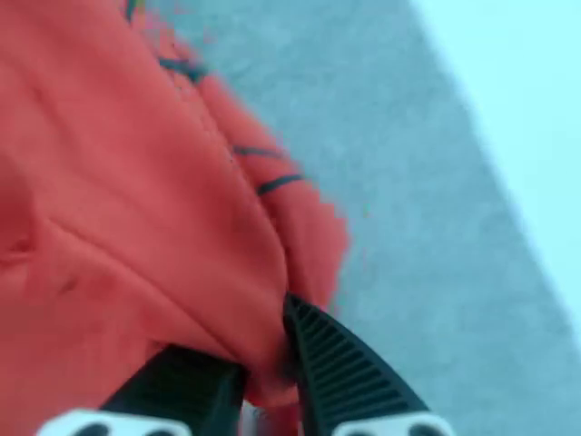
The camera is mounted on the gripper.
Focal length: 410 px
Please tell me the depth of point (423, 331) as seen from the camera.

24.1 centimetres

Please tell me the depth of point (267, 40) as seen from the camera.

17.8 centimetres

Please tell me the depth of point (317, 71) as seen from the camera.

19.5 centimetres

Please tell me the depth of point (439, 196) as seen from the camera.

25.6 centimetres

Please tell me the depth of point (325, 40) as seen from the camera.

19.9 centimetres

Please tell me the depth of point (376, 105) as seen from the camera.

22.2 centimetres

